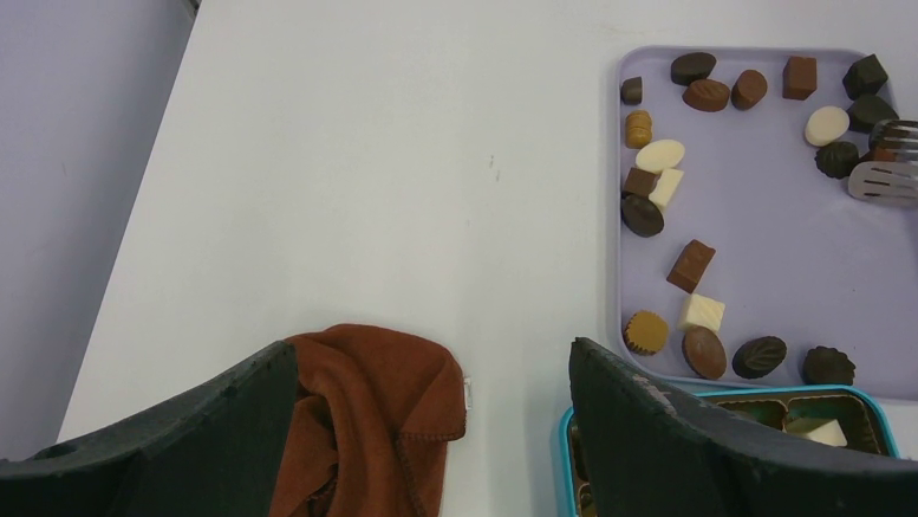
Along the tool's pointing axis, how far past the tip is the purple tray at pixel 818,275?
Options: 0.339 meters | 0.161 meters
0.161 meters

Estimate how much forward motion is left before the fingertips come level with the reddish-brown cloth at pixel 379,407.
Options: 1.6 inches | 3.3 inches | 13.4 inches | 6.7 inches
3.3 inches

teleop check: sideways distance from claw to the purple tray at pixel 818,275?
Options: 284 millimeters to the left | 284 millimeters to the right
284 millimeters to the right

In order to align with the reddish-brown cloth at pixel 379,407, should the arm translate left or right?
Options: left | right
left

